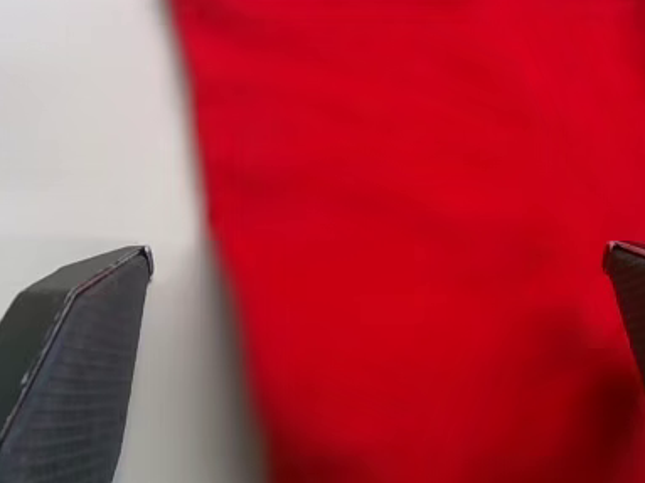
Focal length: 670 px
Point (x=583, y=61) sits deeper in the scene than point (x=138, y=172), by 3.0 centimetres.
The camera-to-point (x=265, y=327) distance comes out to 9.7 centimetres.
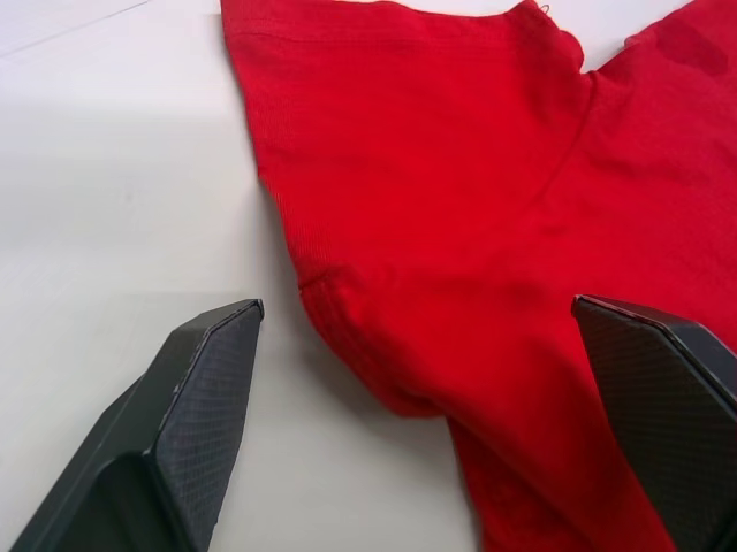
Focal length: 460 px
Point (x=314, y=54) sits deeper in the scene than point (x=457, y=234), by 2.2 centimetres.
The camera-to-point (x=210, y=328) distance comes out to 7.3 centimetres.
